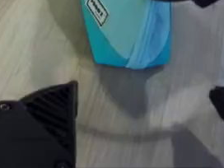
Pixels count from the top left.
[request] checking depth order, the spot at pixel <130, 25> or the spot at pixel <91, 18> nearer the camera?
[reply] spot at pixel <130, 25>
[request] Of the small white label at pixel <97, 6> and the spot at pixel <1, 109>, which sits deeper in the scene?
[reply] small white label at pixel <97, 6>
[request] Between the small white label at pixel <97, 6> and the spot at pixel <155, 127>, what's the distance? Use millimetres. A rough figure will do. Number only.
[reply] 122
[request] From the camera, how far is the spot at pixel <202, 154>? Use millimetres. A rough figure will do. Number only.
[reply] 273
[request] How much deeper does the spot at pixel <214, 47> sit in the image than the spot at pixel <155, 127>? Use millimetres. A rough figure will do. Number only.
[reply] 63
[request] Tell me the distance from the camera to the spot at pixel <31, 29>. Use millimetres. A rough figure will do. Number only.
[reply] 299
